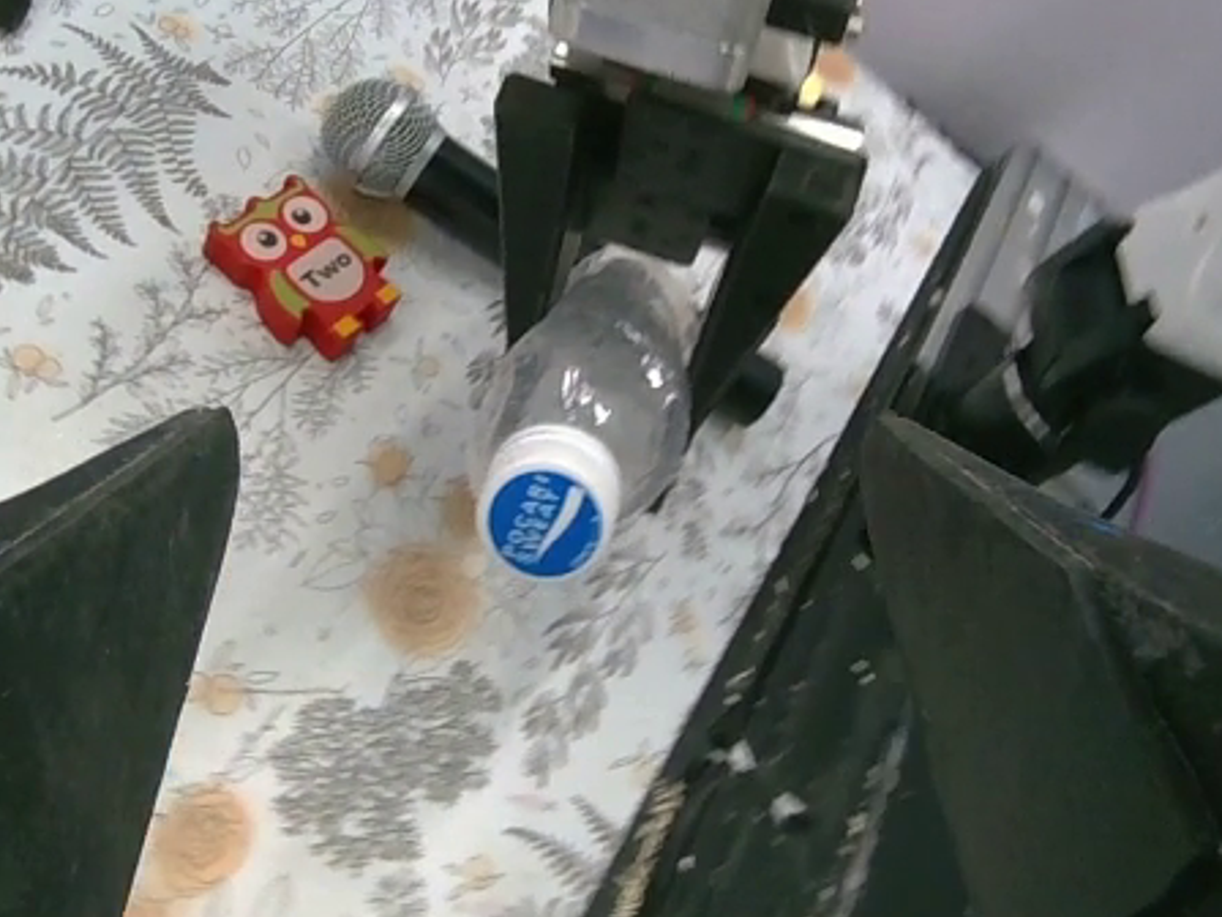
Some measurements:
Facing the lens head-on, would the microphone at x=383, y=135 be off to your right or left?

right

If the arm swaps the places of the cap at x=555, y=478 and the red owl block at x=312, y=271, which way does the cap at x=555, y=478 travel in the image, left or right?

left

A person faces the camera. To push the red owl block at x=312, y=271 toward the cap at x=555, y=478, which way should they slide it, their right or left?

left

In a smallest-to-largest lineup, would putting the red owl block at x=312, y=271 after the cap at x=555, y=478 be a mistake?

no

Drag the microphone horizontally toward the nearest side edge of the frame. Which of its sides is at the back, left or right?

right

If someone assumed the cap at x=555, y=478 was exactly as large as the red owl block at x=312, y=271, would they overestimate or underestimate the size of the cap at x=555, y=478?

overestimate

